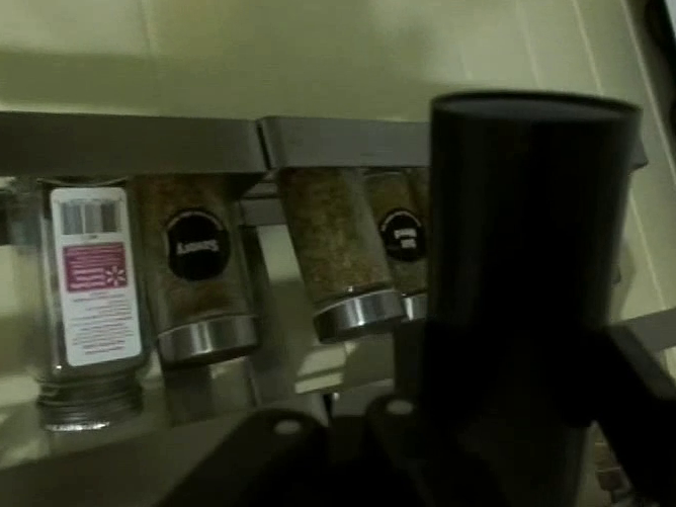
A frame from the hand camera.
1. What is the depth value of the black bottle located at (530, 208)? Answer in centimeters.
That's 12.8 cm.
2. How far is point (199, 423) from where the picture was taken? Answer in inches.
Estimated at 10.9 in.
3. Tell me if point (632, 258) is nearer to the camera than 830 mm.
yep
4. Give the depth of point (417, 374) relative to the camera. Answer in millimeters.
That's 138 mm.
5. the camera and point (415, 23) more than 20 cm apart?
yep
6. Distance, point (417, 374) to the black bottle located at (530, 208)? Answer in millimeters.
Approximately 37 mm.
